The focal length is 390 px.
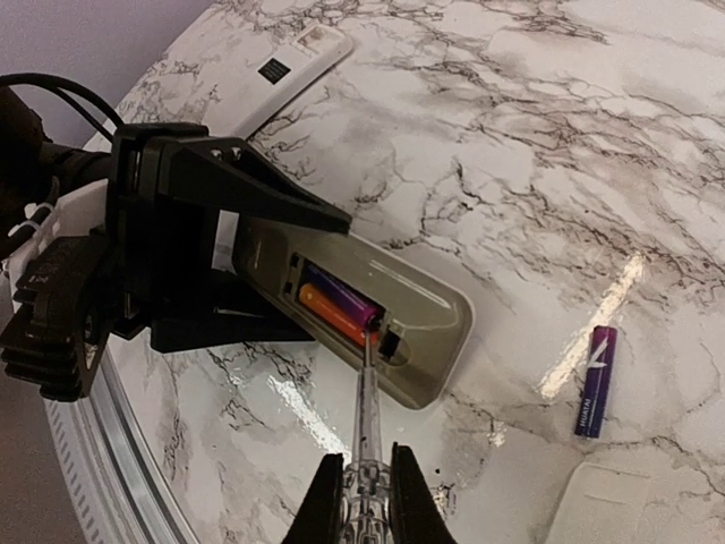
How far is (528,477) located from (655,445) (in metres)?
0.053

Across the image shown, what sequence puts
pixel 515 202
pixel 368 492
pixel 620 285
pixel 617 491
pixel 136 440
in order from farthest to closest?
pixel 136 440, pixel 515 202, pixel 620 285, pixel 617 491, pixel 368 492

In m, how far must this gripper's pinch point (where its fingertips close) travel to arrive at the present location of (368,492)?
0.014

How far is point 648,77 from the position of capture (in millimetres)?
160

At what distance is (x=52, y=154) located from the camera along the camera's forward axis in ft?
0.513

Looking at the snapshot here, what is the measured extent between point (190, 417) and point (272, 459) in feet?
0.210

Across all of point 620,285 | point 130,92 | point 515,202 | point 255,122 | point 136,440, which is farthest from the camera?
point 130,92

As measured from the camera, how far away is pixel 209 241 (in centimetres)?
19.4

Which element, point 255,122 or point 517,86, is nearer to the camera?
point 517,86

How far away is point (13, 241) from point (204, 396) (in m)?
0.147

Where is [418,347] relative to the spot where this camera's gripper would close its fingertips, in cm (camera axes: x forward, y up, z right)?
(4.0, 2.4, 2.0)

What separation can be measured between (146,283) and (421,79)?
197 millimetres

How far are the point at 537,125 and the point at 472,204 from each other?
59 millimetres

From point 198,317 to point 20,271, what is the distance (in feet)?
0.291

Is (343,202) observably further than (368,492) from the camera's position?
Yes

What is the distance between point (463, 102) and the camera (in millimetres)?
206

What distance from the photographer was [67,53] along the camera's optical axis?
430 millimetres

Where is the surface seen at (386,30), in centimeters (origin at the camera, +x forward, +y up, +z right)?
(26.3, 18.4, 2.6)

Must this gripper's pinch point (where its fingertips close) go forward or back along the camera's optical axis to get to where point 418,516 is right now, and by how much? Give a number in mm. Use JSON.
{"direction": "back", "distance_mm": 31}

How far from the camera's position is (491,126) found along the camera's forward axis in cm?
19.2

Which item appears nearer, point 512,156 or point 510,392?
point 510,392

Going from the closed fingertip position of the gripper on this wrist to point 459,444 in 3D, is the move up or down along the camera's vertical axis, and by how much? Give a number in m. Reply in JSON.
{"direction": "down", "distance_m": 0.020}

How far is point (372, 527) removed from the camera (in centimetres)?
7.3

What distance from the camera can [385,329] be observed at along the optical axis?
5.52 inches

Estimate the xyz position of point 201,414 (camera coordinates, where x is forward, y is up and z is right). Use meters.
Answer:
(0.204, -0.084, -0.088)

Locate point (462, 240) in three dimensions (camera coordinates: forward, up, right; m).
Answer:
(0.177, 0.013, 0.051)

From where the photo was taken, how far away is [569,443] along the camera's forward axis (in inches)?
4.95
